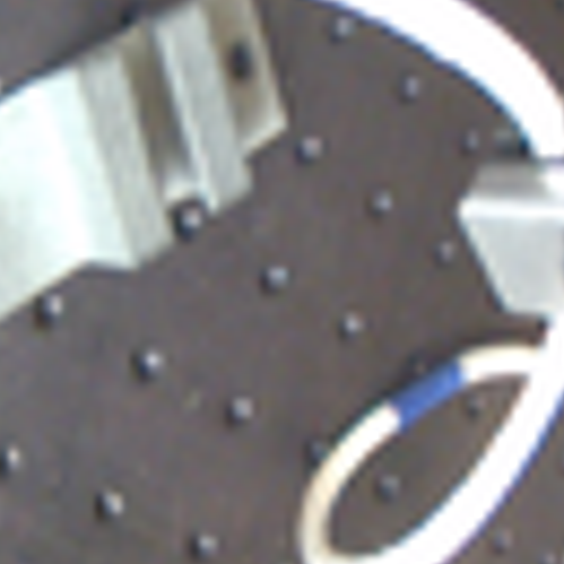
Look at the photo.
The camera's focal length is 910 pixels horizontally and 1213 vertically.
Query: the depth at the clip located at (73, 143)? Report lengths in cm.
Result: The clip located at (73, 143) sits about 16.7 cm away.
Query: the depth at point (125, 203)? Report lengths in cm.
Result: Point (125, 203) sits about 16.4 cm away.
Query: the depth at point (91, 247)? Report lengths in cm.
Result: Point (91, 247) sits about 18.0 cm away.
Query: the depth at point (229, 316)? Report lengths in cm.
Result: Point (229, 316) sits about 20.9 cm away.
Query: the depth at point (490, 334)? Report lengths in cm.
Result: Point (490, 334) sits about 25.8 cm away.
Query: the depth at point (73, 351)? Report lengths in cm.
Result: Point (73, 351) sits about 18.8 cm away.
